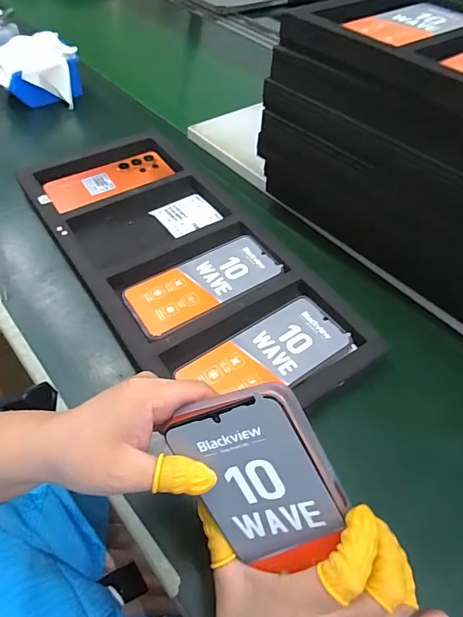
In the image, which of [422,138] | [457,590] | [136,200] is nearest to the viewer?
[457,590]

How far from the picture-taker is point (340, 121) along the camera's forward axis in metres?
0.41

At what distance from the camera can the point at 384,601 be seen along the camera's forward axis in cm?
20.0

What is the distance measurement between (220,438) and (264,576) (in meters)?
0.08

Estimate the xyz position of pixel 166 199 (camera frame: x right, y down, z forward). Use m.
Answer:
(-0.089, -0.149, 0.565)

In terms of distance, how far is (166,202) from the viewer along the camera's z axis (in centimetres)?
56.5

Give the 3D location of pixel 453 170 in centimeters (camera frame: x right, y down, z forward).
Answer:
(18.6, -11.6, 34.7)

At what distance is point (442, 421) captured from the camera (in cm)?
39.3

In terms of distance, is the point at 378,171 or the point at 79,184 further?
the point at 79,184

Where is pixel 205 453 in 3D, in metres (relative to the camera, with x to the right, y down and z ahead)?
(-0.014, 0.081, 0.230)

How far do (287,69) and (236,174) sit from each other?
0.22 meters

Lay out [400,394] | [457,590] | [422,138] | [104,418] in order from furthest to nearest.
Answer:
[400,394]
[422,138]
[457,590]
[104,418]

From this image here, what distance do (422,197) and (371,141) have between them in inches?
2.82

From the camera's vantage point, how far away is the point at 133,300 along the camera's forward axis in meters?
0.45

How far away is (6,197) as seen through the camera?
0.72 metres

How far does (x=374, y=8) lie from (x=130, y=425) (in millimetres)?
493

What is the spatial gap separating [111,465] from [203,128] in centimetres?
59.1

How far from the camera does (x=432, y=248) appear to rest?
0.42 meters

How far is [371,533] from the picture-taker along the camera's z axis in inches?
8.07

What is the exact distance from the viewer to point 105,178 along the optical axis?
582 mm

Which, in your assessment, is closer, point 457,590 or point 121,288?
point 457,590

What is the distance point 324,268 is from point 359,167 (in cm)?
12.5

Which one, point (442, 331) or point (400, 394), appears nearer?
point (400, 394)
